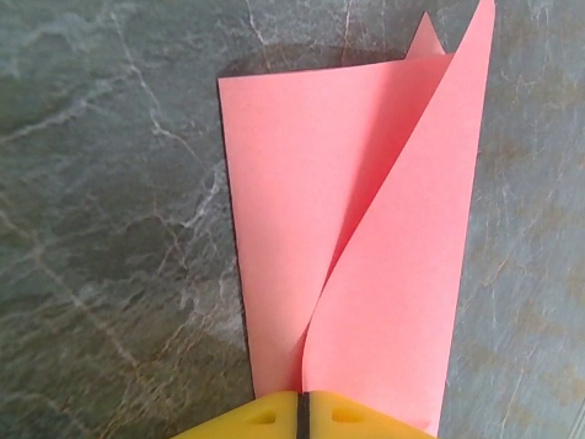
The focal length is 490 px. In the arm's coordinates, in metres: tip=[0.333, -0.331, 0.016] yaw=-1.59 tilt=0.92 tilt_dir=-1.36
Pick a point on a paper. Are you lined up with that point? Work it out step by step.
Paper: at (363, 224)
Spot straight below the gripper: (283, 407)
Error right in the image ≈ 0.018 m
Error up in the image ≈ 0.034 m
Image right, in the arm's axes = (cos(yaw), sin(yaw)) = (cos(-1.59), sin(-1.59)) = (-0.019, -1.000)
Image up, in the arm's axes = (-sin(yaw), cos(yaw)) = (1.000, -0.019)
Move = error right · image right + error up · image up = 0.018 · (-0.019, -1.000) + 0.034 · (1.000, -0.019) = (0.034, -0.019) m
Goal = tip + move = (0.333, -0.331) + (0.034, -0.019) = (0.367, -0.350) m
Length of the move = √(0.034² + (-0.019)²) = 0.039 m
Lined up (within 0.02 m)? 0.039 ≥ 0.02, so no
